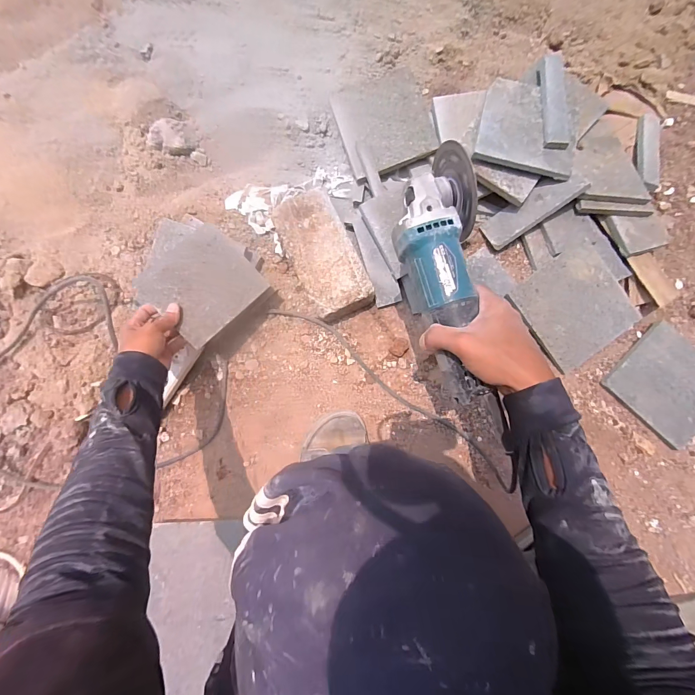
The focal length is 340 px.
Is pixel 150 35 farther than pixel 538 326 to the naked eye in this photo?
Yes

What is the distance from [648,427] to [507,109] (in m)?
0.54

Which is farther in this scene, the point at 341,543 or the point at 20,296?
the point at 20,296

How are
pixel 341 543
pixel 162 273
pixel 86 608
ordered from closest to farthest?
pixel 341 543
pixel 86 608
pixel 162 273

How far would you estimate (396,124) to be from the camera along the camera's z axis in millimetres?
572

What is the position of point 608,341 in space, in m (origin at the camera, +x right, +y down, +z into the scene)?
(0.419, -0.009, 0.550)

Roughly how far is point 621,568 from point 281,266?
0.57 meters

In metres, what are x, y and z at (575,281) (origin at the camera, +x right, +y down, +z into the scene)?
(0.359, -0.104, 0.539)

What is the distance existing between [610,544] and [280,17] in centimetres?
88.7

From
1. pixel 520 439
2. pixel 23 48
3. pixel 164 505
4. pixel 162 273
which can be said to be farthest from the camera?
pixel 23 48

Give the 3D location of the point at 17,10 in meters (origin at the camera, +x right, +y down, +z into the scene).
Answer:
(-0.744, -0.760, 0.773)

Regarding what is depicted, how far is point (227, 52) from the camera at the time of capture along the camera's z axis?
1.973 ft

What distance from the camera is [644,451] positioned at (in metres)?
0.54

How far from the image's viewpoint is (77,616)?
223 millimetres

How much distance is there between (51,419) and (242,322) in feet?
1.27

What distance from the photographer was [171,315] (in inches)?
19.17

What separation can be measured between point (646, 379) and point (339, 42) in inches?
30.03

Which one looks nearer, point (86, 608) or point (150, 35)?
point (86, 608)

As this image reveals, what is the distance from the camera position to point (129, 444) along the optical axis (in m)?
0.36

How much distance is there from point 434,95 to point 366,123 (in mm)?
135

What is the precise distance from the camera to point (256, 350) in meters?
0.60

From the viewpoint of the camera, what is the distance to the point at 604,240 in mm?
551

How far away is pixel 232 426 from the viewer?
0.59 m
